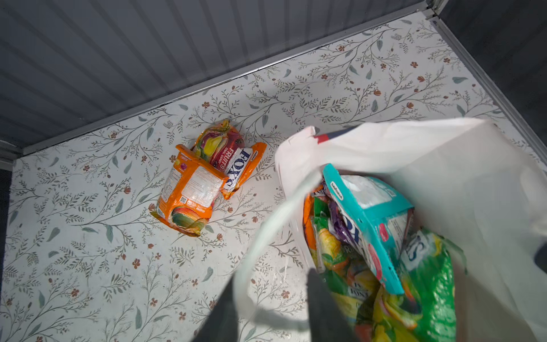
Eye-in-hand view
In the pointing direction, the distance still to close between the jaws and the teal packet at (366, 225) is 9.5 centimeters.
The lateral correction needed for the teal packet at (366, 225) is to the right.
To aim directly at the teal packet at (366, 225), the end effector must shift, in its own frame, down.
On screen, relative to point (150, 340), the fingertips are higher.
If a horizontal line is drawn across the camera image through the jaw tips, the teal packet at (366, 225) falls above it.
